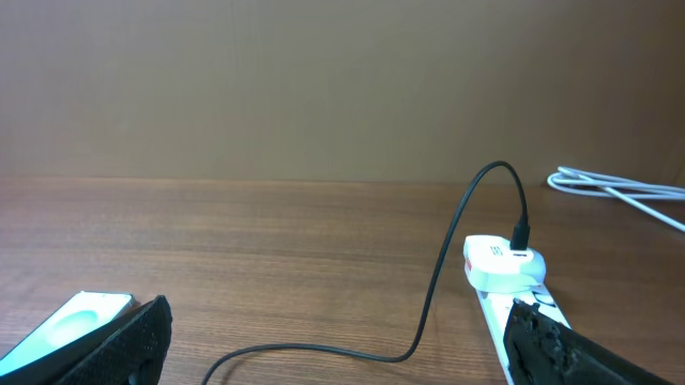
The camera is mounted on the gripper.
1. How far must I push the gripper forward so the fingertips line up with the phone located at (91, 309) in metres?
0.191 m
2. How far does the phone located at (91, 309) sit to either side of the jaws in metres?
left: 0.250 m
